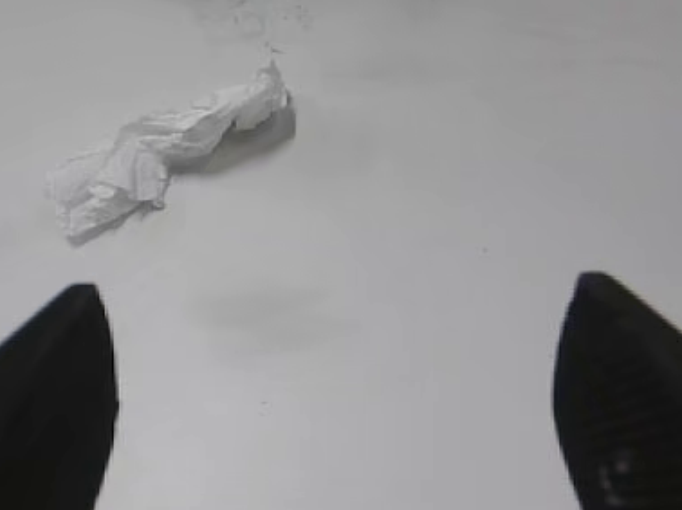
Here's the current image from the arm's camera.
<question>find the forward offset of the long twisted white paper wad at [170, 148] from the fingertips along the approach axis
A. 127 mm B. 60 mm C. 575 mm D. 270 mm</question>
<answer>D. 270 mm</answer>
<question>Identify whether the long twisted white paper wad at [170, 148] is left or right of the gripper in the image.
A. right B. left</question>
<answer>B. left</answer>
